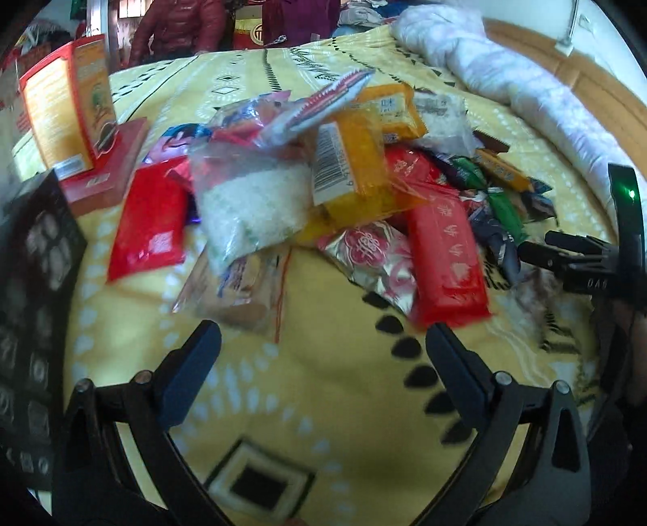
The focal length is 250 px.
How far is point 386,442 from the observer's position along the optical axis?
8.3cm

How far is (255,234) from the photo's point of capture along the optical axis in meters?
0.12

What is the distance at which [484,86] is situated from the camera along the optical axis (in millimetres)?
473

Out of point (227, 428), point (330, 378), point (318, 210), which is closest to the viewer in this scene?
point (227, 428)

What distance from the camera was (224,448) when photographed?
75mm

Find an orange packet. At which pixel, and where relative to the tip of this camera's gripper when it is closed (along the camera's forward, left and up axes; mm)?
[352,161], offset (-7, -17, 85)

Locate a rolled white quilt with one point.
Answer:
(505,81)

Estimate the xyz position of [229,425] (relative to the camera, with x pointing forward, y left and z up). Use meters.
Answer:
(0.084, 0.039, -0.073)

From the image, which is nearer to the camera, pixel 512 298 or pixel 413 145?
pixel 512 298

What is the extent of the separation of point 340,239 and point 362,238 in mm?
13

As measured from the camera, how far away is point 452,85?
57.3 cm

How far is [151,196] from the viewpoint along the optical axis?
0.467 feet

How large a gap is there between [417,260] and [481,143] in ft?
0.70

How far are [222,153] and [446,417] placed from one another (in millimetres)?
183

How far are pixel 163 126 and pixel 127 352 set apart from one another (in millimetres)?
282

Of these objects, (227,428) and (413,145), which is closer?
(227,428)

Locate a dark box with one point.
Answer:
(36, 283)

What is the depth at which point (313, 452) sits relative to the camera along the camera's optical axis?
0.08m

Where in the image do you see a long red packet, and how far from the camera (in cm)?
(445, 259), 13.9 cm

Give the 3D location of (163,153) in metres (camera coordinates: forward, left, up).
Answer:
(0.175, 0.139, 0.093)

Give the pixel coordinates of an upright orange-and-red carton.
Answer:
(68, 113)

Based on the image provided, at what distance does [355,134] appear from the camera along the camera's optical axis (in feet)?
0.43
